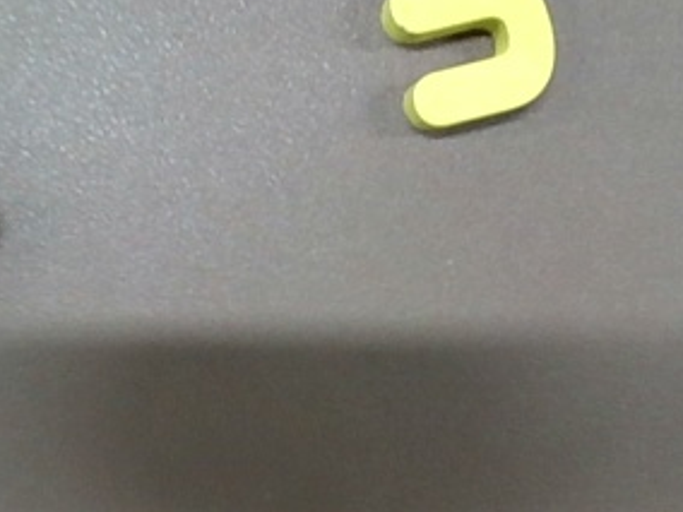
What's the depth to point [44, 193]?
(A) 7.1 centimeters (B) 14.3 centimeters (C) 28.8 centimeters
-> B
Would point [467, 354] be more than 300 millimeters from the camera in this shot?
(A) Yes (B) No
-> B
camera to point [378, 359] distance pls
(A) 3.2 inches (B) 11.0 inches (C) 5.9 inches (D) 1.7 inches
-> C
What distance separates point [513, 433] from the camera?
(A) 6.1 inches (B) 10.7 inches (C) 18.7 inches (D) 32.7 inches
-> A
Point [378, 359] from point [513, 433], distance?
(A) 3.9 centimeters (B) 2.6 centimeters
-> B
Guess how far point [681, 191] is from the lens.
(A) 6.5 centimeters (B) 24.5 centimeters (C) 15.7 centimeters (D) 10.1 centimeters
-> C
